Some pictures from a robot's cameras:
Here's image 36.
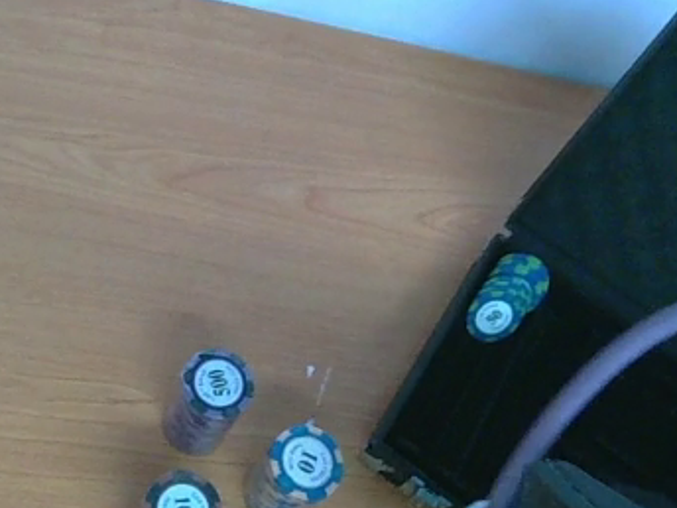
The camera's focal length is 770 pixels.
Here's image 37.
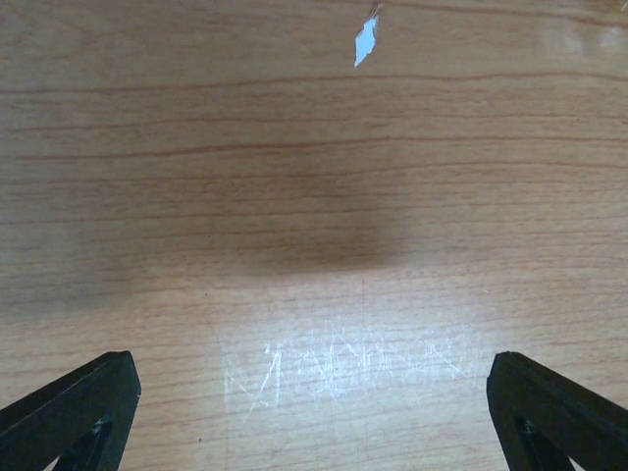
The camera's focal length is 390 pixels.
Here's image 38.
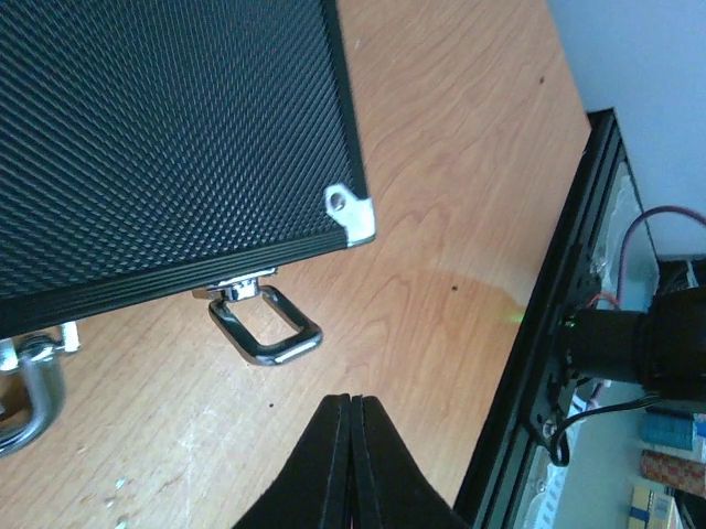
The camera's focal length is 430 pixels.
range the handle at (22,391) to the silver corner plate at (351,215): 117 mm.
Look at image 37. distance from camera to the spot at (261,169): 113 mm.
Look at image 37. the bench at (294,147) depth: 113 mm.
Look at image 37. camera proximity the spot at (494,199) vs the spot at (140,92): The spot at (140,92).
